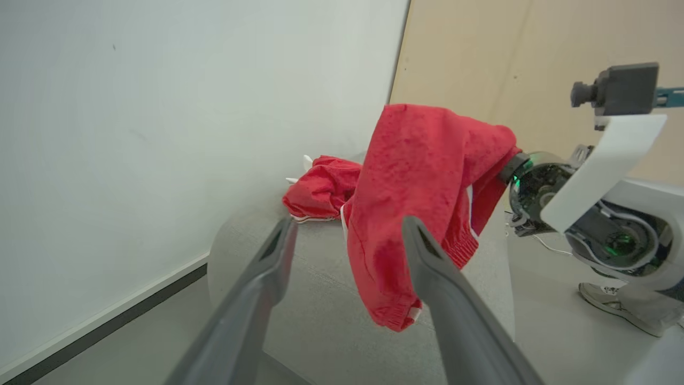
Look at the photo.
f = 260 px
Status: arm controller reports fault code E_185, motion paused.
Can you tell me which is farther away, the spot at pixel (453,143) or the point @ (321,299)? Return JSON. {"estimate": "point @ (321,299)"}
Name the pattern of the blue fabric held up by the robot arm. The fabric is red and plain.
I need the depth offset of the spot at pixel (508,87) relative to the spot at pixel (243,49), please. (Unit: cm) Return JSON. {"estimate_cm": 64.8}
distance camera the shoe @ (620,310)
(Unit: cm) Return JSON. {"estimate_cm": 81.8}
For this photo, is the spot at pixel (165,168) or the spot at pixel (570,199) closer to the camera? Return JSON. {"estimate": "spot at pixel (570,199)"}
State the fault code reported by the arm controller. The arm controller reports fault code E_185.
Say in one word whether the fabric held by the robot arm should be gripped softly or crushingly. Softly
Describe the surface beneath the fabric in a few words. A smooth, grey, rounded surface
